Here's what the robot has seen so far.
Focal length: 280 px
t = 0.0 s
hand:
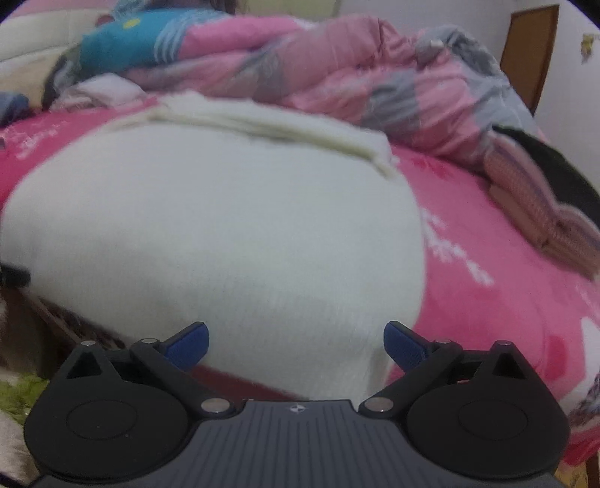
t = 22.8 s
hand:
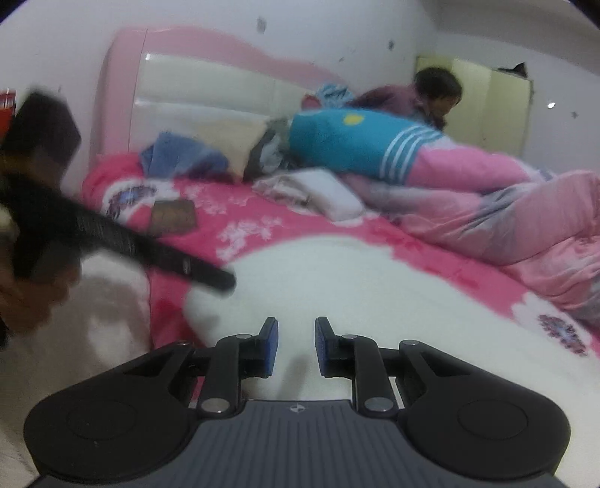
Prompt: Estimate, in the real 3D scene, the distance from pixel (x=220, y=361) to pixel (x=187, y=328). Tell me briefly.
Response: distance from pixel (x=220, y=361) to pixel (x=187, y=328) is roughly 17.2 cm

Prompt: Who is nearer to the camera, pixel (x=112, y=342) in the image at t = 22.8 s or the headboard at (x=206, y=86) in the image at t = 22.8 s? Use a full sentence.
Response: Of pixel (x=112, y=342) in the image at t = 22.8 s and the headboard at (x=206, y=86) in the image at t = 22.8 s, the lower depth value goes to pixel (x=112, y=342) in the image at t = 22.8 s.

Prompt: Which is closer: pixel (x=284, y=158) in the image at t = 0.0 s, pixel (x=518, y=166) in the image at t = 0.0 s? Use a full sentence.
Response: Of pixel (x=518, y=166) in the image at t = 0.0 s and pixel (x=284, y=158) in the image at t = 0.0 s, the one nearer the lens is pixel (x=284, y=158) in the image at t = 0.0 s.

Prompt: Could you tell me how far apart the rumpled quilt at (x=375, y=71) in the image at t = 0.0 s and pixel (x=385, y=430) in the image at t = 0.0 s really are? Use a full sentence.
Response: Going straight from the rumpled quilt at (x=375, y=71) in the image at t = 0.0 s to pixel (x=385, y=430) in the image at t = 0.0 s covers 75.9 cm.

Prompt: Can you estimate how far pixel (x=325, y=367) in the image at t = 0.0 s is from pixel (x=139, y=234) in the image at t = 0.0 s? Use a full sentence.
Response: A straight line from pixel (x=139, y=234) in the image at t = 0.0 s to pixel (x=325, y=367) in the image at t = 0.0 s would be 15.3 cm long.

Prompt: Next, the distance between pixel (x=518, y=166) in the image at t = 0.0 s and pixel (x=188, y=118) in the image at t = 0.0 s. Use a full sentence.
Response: The direct distance between pixel (x=518, y=166) in the image at t = 0.0 s and pixel (x=188, y=118) in the image at t = 0.0 s works out to 58.5 cm.

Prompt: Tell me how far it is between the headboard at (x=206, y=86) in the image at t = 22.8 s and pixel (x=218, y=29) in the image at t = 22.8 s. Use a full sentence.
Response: The distance from the headboard at (x=206, y=86) in the image at t = 22.8 s to pixel (x=218, y=29) in the image at t = 22.8 s is 29.3 cm.

